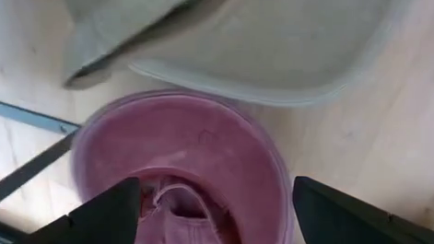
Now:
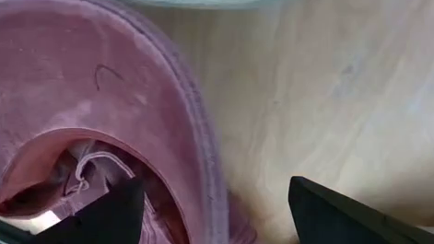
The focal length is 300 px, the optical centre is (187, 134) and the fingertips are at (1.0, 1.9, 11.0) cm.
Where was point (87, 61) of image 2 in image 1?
[196, 128]
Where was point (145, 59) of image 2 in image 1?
[242, 130]
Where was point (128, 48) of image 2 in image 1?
[231, 124]
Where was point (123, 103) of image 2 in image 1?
[211, 153]
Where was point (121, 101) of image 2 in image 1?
[210, 152]
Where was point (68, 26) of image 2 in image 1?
[195, 111]
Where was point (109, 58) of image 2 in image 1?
[213, 128]
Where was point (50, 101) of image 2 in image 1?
[156, 150]
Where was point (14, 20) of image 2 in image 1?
[164, 107]
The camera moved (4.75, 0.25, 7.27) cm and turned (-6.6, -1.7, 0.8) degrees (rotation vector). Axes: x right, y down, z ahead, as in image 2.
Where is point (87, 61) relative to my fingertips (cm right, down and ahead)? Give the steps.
Match in image 1: (196, 128)
Lens distortion: small
Without the rotation = (196, 128) rotated by (6.6, 1.7, -0.8) degrees = (205, 93)
Disparity in x = 205 - 87 = 118 px
Pixels from centre = 205 - 187 = 18 px
Depth = (focal length * move right - pixels from centre * move ahead) / disparity = (300 * 4.75 - 18 * 7.27) / 118 = (1425 - 130.86) / 118 = 1294.14 / 118 = 11.0 cm
Right of the camera = (x - centre x) * depth / focal length = (87 - 187) * 11.0 / 300 = -3.7 cm
Down from the camera = (y - centre y) * depth / focal length = (61 - 134) * 11.0 / 300 = -2.7 cm
From the fingertips = (right, down, depth) - fingertips = (-3.7, -2.7, 11.0) - (1.0, 1.9, 11.0) = (-4.7, -4.6, 0.0) cm
Would the fingertips close on that exact spot? no
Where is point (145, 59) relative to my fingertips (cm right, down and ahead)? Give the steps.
Match in image 1: (242, 130)
Lens distortion: small
Without the rotation = (242, 130) rotated by (6.6, 1.7, -0.8) degrees = (251, 94)
Disparity in x = 251 - 145 = 106 px
Pixels from centre = 251 - 187 = 64 px
Depth = (focal length * move right - pixels from centre * move ahead) / disparity = (300 * 4.75 - 64 * 7.27) / 106 = (1425 - 465.28) / 106 = 959.72 / 106 = 9.1 cm
Right of the camera = (x - centre x) * depth / focal length = (145 - 187) * 9.1 / 300 = -1.3 cm
Down from the camera = (y - centre y) * depth / focal length = (59 - 134) * 9.1 / 300 = -2.3 cm
From the fingertips = (right, down, depth) - fingertips = (-1.3, -2.3, 9.1) - (1.0, 1.9, 11.0) = (-2.3, -4.2, -1.9) cm
Would the fingertips close on that exact spot? no
